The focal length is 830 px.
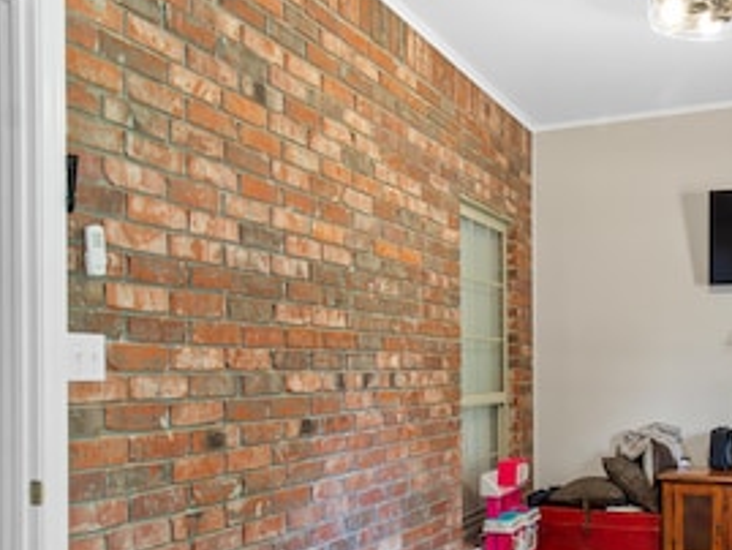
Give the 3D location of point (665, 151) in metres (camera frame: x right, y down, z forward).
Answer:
(1.69, -0.69, 4.64)

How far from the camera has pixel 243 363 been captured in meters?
2.44

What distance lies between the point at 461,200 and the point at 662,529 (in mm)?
1930

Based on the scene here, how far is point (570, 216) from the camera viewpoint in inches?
192

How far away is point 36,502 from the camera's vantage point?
1799 mm

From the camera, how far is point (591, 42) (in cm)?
374

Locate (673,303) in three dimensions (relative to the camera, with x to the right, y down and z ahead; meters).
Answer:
(1.73, 0.16, 4.53)

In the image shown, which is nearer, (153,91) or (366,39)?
(153,91)

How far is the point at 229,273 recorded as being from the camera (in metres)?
2.41

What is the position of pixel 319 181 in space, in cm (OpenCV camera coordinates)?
(-14, -31, 287)

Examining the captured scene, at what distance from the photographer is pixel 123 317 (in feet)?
6.72

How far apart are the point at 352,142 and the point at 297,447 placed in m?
1.12

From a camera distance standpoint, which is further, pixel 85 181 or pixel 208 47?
pixel 208 47

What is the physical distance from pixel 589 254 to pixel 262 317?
2795 millimetres

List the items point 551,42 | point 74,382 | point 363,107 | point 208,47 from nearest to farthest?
point 74,382, point 208,47, point 363,107, point 551,42

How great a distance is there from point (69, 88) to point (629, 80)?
120 inches

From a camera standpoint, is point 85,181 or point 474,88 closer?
point 85,181

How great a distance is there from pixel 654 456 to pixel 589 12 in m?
2.29

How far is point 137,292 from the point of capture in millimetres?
2091

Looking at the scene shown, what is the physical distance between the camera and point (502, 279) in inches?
180

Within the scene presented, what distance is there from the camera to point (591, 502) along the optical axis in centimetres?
423

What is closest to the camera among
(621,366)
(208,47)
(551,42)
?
(208,47)

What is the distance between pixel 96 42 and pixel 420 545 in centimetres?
232
